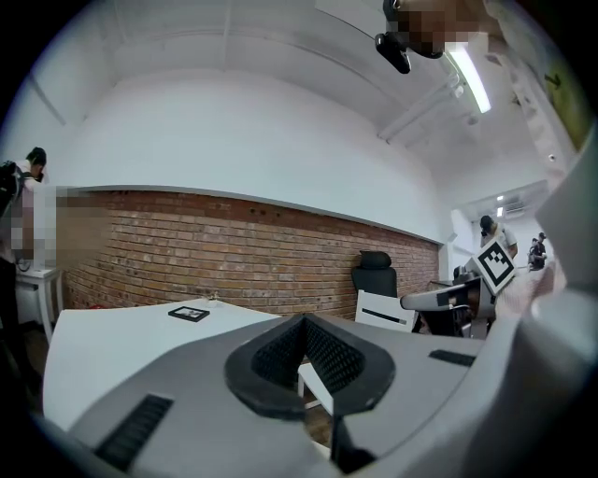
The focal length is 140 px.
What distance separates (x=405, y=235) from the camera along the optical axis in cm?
161.2

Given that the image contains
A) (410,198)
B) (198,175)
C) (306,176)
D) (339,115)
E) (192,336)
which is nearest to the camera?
(192,336)

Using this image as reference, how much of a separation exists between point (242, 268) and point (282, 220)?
446mm

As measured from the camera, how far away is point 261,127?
921mm

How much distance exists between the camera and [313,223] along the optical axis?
1132mm

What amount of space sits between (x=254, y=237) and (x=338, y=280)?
0.76 metres

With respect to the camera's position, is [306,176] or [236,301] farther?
[306,176]

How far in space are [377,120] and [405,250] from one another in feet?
6.25

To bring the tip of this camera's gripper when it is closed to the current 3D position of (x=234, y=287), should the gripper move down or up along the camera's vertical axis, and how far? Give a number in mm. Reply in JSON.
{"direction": "down", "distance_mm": 248}

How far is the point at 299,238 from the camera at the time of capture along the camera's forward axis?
42.21 inches

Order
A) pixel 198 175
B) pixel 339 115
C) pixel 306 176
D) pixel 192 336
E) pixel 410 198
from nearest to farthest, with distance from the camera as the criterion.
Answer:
pixel 192 336 → pixel 198 175 → pixel 306 176 → pixel 339 115 → pixel 410 198

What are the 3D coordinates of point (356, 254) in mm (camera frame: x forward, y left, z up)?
(1256, -513, -119)

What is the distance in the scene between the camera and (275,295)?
94.6cm

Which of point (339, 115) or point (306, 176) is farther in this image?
point (339, 115)

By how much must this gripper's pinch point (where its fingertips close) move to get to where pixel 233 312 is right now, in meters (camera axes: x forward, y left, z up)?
(0.501, 0.341, -0.294)

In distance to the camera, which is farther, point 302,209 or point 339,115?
point 339,115

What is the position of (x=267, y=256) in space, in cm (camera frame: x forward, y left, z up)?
(96.8, 23.4, -10.3)

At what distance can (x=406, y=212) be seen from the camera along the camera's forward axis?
149.0 cm

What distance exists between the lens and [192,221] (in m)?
0.81

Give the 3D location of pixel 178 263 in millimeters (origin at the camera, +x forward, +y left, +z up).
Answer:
(744, 795, -144)

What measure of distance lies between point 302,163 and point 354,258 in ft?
3.04

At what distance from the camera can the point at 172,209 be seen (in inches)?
29.91

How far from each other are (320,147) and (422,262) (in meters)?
2.14

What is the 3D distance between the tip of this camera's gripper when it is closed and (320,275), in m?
1.02

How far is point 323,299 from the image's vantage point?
1075mm

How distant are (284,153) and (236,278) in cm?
97.2

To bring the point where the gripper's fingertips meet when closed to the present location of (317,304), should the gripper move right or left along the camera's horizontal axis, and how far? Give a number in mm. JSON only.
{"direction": "right", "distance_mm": 118}
